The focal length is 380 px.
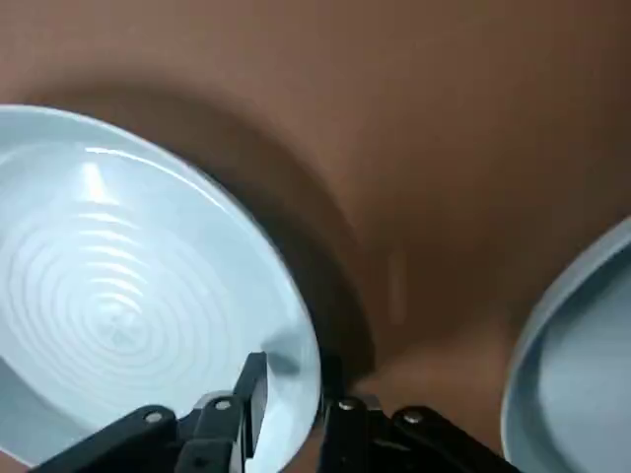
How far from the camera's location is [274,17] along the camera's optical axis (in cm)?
11.3

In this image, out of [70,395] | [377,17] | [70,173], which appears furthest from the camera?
[70,395]

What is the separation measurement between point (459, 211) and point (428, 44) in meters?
0.053

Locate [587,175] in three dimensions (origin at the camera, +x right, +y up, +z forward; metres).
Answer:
(0.084, 0.019, 0.118)

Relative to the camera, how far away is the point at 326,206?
0.441ft

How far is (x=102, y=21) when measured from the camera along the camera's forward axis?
0.396 feet

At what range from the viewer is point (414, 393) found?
162mm

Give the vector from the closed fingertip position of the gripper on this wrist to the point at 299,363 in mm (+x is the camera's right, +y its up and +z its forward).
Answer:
(2, 6, -8)

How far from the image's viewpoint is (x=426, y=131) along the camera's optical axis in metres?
0.120

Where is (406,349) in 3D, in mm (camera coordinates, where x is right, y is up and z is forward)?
(36, -45, 153)

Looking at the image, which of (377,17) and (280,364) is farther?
(280,364)

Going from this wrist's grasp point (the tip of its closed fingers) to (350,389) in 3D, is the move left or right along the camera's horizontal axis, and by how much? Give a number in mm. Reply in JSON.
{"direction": "right", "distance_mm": 23}

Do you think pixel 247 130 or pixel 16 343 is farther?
pixel 16 343

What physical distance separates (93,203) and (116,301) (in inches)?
1.66

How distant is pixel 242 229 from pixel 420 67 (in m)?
0.077

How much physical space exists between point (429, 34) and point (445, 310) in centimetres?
9.4

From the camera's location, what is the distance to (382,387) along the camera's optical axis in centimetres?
16.3

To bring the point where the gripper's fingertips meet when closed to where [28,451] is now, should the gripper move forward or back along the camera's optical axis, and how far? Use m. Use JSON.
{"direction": "forward", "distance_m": 0.026}

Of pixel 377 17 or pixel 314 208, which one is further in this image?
pixel 314 208

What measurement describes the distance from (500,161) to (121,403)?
19.3 cm

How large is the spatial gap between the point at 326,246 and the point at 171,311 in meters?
0.069

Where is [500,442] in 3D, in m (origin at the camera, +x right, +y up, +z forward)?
(0.080, -0.090, 0.165)

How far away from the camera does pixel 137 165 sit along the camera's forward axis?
0.427 ft

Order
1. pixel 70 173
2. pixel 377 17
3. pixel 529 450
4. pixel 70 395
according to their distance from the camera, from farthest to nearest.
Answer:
pixel 70 395, pixel 529 450, pixel 70 173, pixel 377 17

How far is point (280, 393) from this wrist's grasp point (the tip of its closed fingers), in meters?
0.011

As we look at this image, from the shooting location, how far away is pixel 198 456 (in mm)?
79

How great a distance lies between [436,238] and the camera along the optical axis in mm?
133
